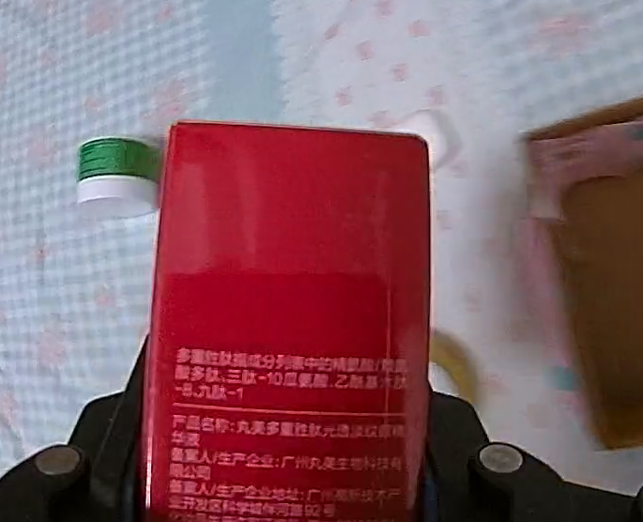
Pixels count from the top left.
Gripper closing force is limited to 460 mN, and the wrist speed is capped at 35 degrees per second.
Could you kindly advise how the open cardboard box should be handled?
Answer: Gently by its sides, without crushing it.
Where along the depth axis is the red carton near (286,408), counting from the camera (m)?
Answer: Close to 0.085 m.
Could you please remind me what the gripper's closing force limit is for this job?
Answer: 460 mN
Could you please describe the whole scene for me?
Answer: A red box with Chinese text printed on it is held up close to the camera, between black gripper jaws. Behind it is a patterned cloth with pale blue checks and pink markings, with a green and white cylindrical object on the left and an open brown cardboard box on the right. Part of a yellowish roll and a blurry white object can also be seen behind the red box.
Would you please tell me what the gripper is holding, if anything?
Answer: The gripper is holding a red box with Chinese text on it.
